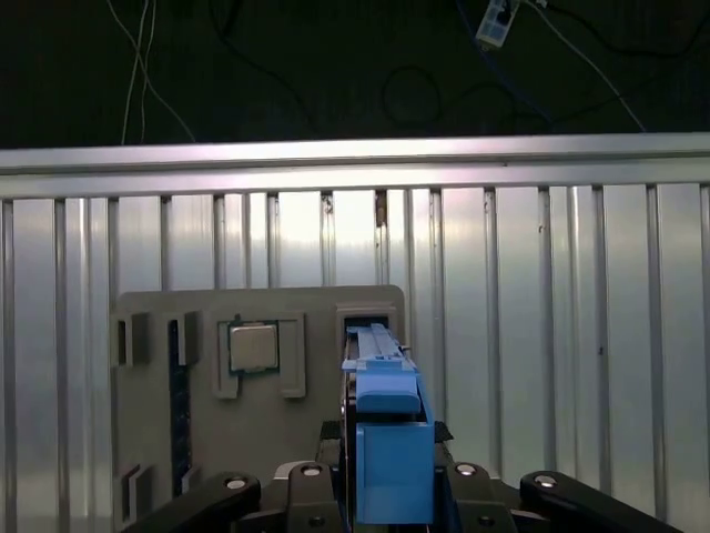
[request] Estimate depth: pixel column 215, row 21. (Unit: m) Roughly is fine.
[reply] Depth: 1.17 metres.
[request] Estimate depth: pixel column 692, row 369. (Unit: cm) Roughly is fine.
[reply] 32 centimetres or so.
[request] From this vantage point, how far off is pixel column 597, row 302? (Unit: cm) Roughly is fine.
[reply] Approximately 33 centimetres.
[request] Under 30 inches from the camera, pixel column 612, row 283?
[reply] yep
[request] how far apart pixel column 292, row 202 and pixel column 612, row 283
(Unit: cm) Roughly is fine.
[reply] I get 24 centimetres.
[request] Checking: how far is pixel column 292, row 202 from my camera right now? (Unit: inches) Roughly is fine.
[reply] It's roughly 13 inches from the lens.
